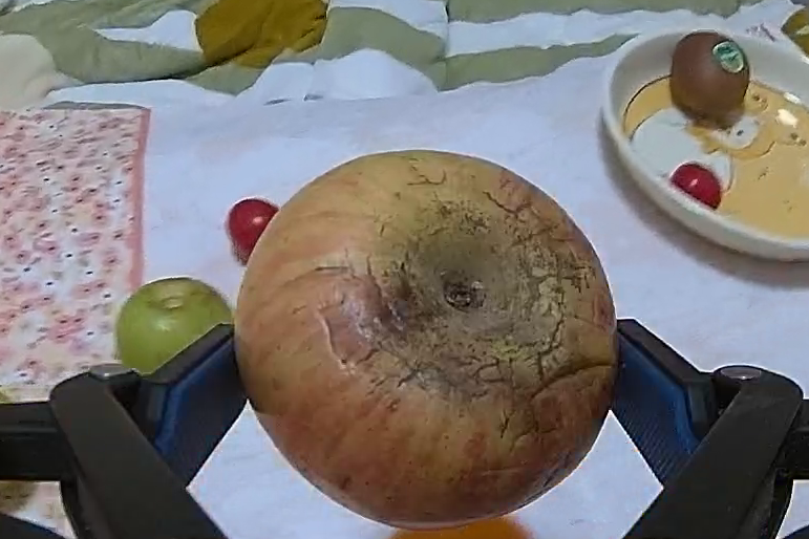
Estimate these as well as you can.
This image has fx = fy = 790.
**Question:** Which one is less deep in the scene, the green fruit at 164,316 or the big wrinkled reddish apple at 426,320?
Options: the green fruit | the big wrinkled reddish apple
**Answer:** the big wrinkled reddish apple

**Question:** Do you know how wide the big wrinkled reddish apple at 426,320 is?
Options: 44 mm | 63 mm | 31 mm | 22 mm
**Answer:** 63 mm

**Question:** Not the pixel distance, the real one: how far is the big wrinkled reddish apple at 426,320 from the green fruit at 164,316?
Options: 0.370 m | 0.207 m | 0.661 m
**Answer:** 0.207 m

